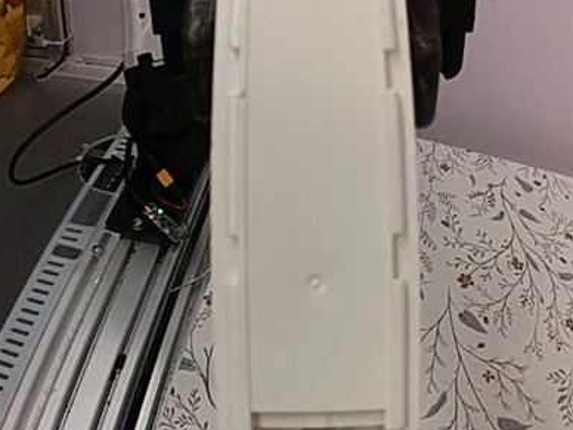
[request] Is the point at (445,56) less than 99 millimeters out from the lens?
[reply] No.
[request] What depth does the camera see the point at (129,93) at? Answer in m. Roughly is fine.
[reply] Estimated at 0.44 meters.
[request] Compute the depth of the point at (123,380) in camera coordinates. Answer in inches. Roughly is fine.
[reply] Its depth is about 15 inches.
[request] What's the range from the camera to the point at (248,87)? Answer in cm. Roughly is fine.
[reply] 7 centimeters or so.
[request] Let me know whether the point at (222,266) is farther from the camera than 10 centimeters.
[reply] No.
